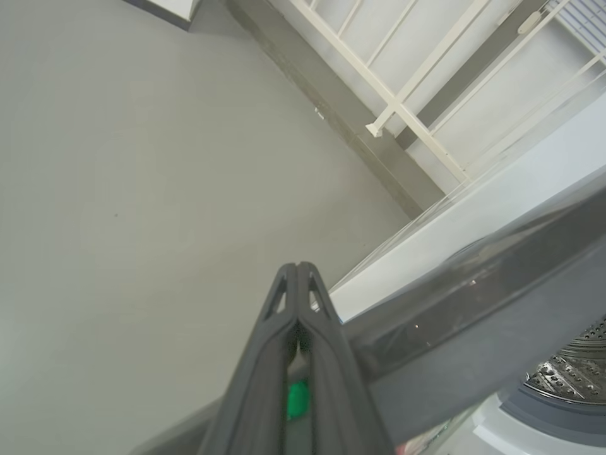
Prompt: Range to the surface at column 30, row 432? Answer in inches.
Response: Around 17.4 inches.

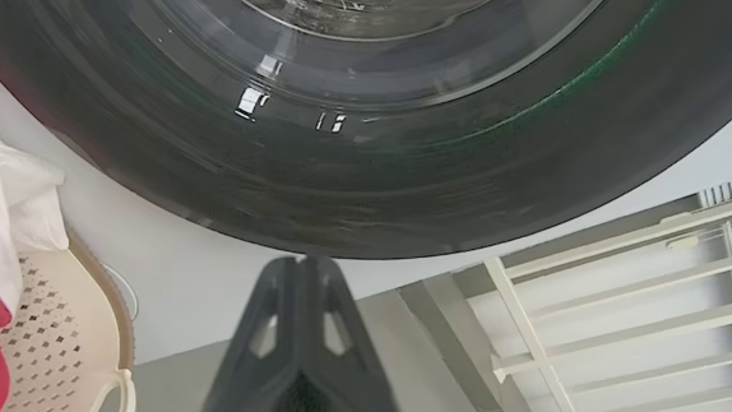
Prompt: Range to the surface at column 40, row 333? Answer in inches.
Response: Around 19.6 inches.

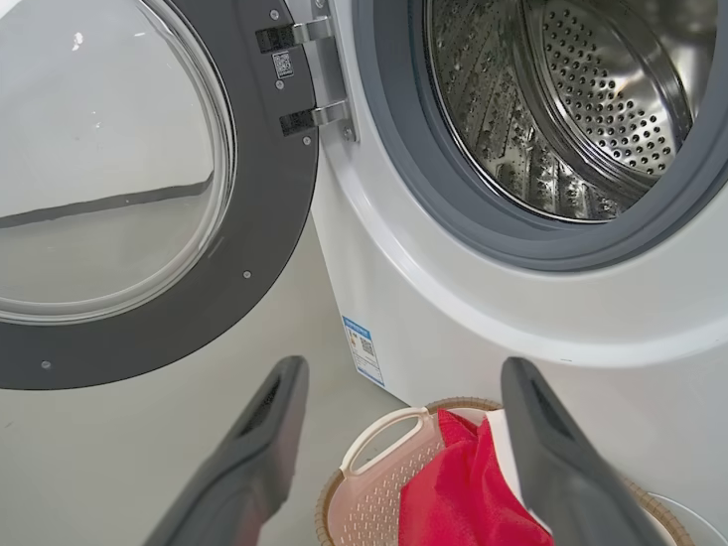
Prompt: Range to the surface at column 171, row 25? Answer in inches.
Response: Around 16.9 inches.

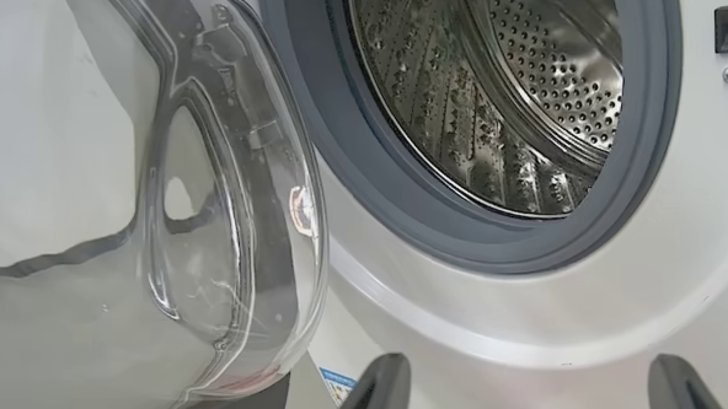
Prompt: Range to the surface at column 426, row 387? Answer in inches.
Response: Around 24.0 inches.

